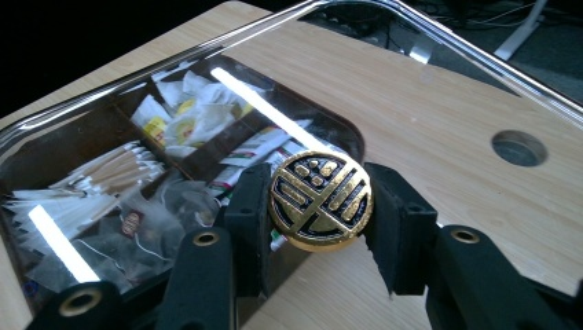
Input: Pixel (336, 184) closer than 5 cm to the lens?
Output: Nope.
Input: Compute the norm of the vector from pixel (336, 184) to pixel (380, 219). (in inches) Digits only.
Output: 0.6
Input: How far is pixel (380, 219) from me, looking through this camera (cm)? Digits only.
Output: 8.4
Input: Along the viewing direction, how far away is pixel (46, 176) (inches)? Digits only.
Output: 11.6
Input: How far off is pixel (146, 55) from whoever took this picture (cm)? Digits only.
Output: 48.8
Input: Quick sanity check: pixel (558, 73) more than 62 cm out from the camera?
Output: Yep.
